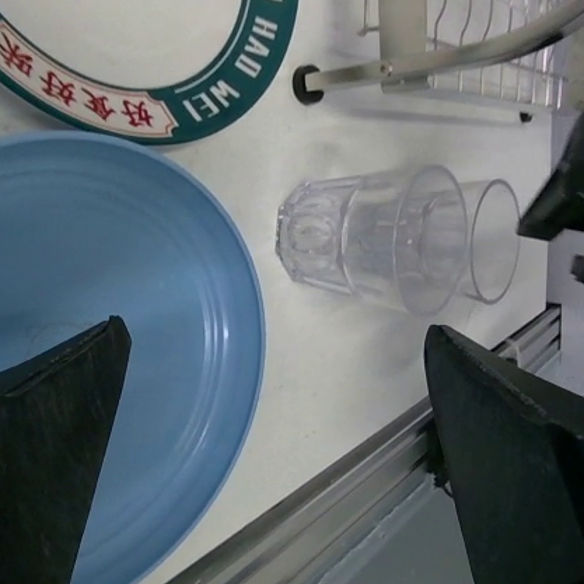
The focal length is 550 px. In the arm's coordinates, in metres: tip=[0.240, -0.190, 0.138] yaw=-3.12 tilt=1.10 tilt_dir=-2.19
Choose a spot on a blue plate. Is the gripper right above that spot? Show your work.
Blue plate: pixel (20, 240)
Going straight down, the gripper lands at: (59, 292)
Gap right in the image: about -0.017 m
Gap up in the image: about 0.022 m
Image right, in the arm's axes = (cos(yaw), sin(yaw)) = (cos(-3.12), sin(-3.12)) = (-1.000, -0.022)
Image up, in the arm's axes = (-sin(yaw), cos(yaw)) = (0.022, -1.000)
Move = gap right * image right + gap up * image up = -0.017 * (-1.000, -0.022) + 0.022 * (0.022, -1.000) = (0.017, -0.022) m
Goal = tip + move = (0.240, -0.190) + (0.017, -0.022) = (0.257, -0.212) m
Length of the move = sqrt(0.017^2 + (-0.022)^2) = 0.028 m
Lined up (within 0.02 m)? 0.028 >= 0.02, so no
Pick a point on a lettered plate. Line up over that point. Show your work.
Lettered plate: pixel (79, 18)
Going straight down, the gripper lands at: (59, 292)
Gap right in the image: about 0.010 m
Gap up in the image: about 0.115 m
Image right, in the arm's axes = (cos(yaw), sin(yaw)) = (cos(-3.12), sin(-3.12)) = (-1.000, -0.022)
Image up, in the arm's axes = (-sin(yaw), cos(yaw)) = (0.022, -1.000)
Move = gap right * image right + gap up * image up = 0.010 * (-1.000, -0.022) + 0.115 * (0.022, -1.000) = (-0.007, -0.115) m
Goal = tip + move = (0.240, -0.190) + (-0.007, -0.115) = (0.233, -0.305) m
Length of the move = sqrt((-0.007)^2 + (-0.115)^2) = 0.115 m
Lined up before moving (within 0.02 m)? 0.115 >= 0.02, so no
